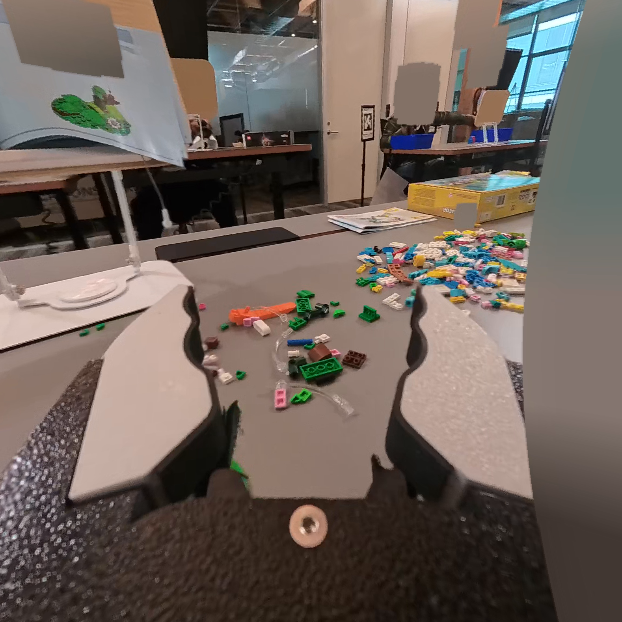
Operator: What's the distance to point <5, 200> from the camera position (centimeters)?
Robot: Approximately 130.7 centimeters.
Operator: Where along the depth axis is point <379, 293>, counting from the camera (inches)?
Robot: 15.1 inches or so.
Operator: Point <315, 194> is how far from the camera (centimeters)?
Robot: I'd estimate 445.9 centimeters.
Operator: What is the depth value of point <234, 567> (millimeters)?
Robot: Roughly 46 millimeters.
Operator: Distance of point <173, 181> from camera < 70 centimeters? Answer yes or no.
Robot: no
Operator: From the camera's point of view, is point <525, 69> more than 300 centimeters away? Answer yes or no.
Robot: yes
